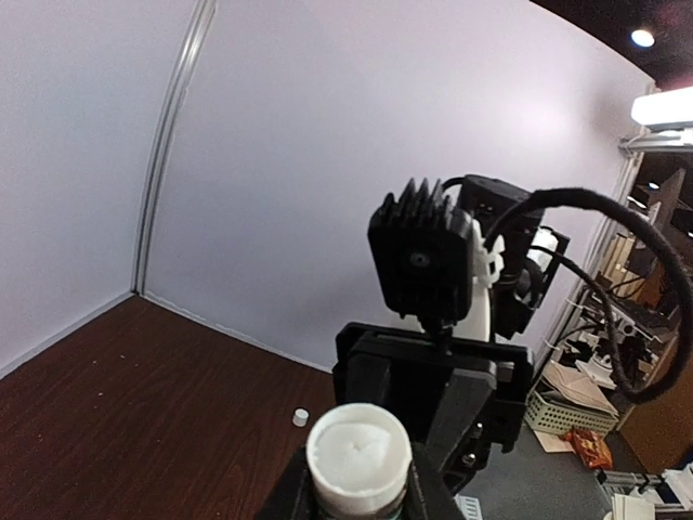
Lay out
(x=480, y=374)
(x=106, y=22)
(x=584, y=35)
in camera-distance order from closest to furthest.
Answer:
1. (x=480, y=374)
2. (x=106, y=22)
3. (x=584, y=35)

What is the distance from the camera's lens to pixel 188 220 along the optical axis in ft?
2.61

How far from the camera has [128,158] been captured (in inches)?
25.47

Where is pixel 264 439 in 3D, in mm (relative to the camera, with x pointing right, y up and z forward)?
(-150, -275, 544)

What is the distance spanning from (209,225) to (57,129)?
41.5 centimetres

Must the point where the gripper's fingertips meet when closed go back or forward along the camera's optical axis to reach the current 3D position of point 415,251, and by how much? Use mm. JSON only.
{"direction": "forward", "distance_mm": 31}

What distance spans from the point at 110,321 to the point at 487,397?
0.77 metres

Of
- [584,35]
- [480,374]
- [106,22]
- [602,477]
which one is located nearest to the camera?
[480,374]

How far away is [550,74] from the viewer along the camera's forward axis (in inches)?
24.94

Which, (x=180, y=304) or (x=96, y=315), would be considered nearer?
(x=96, y=315)

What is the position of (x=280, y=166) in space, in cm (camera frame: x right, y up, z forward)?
(-16.0, 22.4, 74.6)

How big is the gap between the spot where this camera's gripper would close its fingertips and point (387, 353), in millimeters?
74

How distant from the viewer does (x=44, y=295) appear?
50.1cm

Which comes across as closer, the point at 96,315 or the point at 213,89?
the point at 96,315

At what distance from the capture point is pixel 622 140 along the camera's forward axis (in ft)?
2.10

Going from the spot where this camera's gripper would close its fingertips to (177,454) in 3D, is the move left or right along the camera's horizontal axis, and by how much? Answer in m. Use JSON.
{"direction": "left", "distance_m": 0.262}

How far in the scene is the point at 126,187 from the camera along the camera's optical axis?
675 mm

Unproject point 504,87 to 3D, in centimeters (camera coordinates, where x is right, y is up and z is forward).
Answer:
(31.0, 38.5, 65.7)

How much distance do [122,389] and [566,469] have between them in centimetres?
93.2

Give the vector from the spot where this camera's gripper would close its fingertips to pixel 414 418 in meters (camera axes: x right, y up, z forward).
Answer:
(0.027, -0.017, 0.069)

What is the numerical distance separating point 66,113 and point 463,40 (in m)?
0.76

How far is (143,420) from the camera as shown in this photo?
470 mm

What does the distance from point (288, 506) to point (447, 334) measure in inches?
4.55

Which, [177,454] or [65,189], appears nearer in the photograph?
[177,454]

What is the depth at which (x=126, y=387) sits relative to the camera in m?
0.52

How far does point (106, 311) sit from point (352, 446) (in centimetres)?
82.1

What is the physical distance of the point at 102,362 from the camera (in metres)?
0.54
